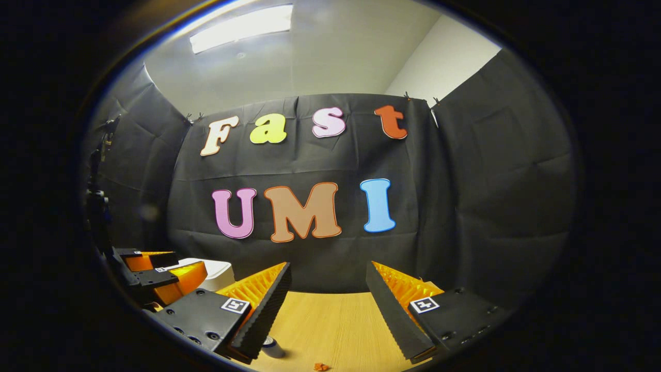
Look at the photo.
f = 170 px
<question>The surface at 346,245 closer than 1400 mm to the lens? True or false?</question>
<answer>true</answer>
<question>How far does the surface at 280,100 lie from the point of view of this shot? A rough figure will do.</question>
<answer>993 mm</answer>
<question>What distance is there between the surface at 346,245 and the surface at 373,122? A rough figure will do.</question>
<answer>819 mm</answer>
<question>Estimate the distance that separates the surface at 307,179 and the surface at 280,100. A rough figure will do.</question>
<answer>747 mm</answer>
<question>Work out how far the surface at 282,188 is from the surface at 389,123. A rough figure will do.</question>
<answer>778 mm</answer>
